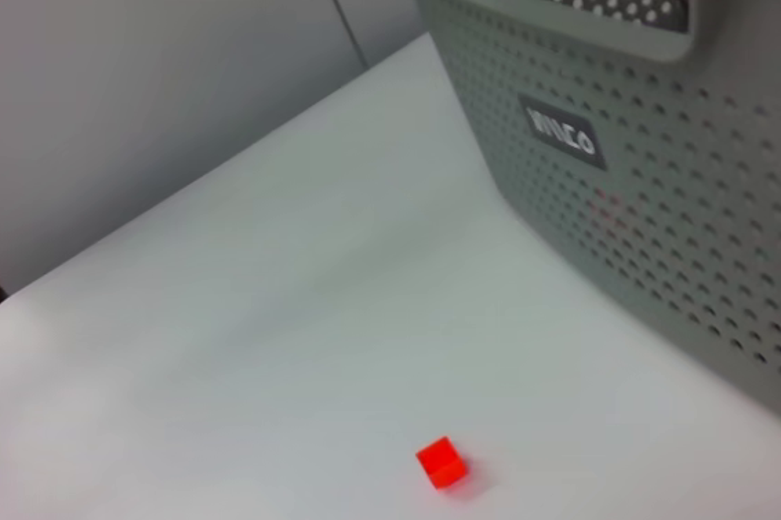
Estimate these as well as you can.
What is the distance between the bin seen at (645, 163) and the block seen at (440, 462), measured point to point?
roughly 144 millimetres
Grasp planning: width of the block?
roughly 16 millimetres
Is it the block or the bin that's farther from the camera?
the block
